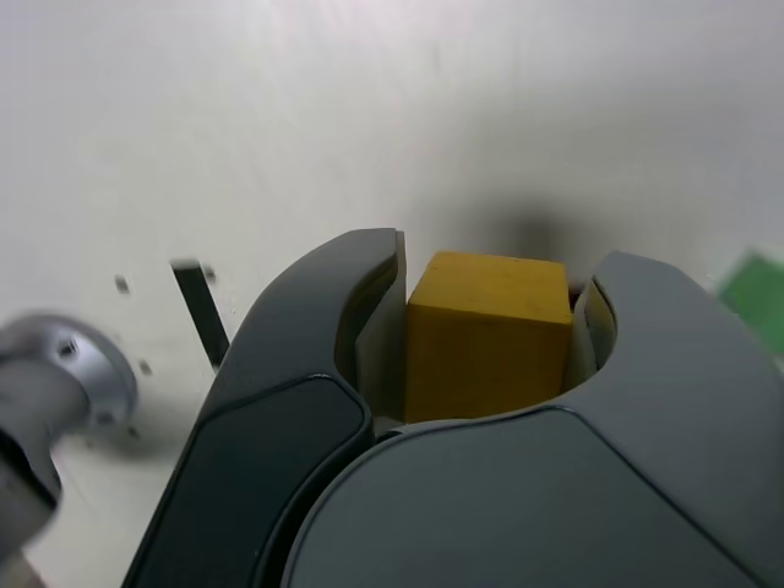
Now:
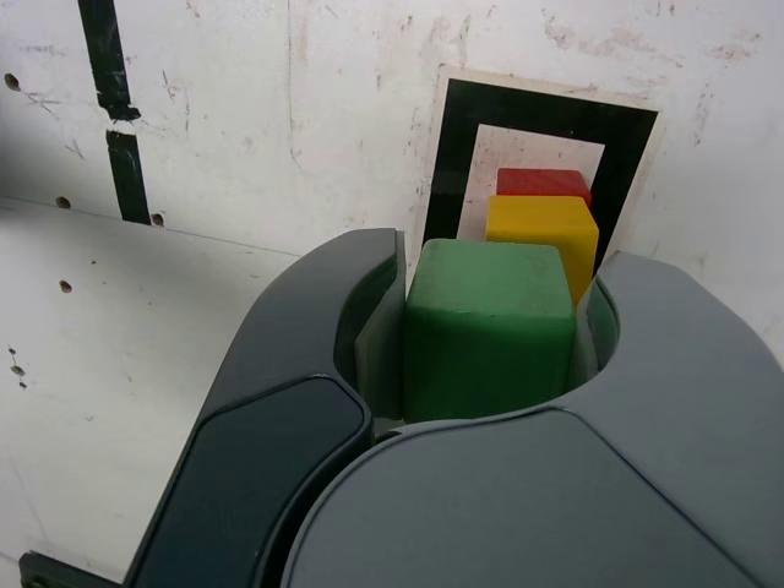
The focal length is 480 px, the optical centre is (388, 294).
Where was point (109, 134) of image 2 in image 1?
hidden
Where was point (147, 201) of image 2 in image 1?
hidden
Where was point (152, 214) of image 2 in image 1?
hidden
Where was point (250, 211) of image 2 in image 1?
hidden
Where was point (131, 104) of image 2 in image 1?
hidden
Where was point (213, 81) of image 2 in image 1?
hidden
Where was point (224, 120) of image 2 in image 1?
hidden
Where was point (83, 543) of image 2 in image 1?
out of view
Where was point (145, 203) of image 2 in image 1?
hidden
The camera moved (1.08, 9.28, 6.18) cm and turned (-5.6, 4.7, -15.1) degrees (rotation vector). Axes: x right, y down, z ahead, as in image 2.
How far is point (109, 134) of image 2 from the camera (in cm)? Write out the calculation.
Match in image 1: hidden, so can't triangulate
Depth by eye ~ 27.4 cm
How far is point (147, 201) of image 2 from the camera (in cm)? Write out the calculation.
Match in image 1: hidden, so can't triangulate
Depth by eye ~ 29.3 cm
